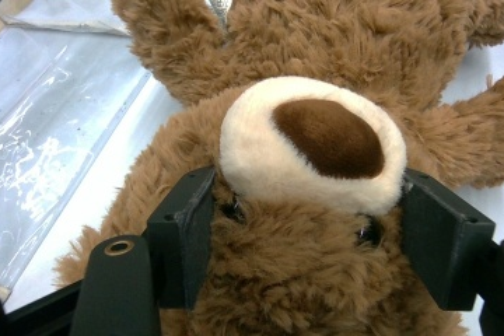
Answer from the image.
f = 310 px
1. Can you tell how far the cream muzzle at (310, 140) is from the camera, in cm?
8.3 centimeters
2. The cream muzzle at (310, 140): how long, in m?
0.055 meters
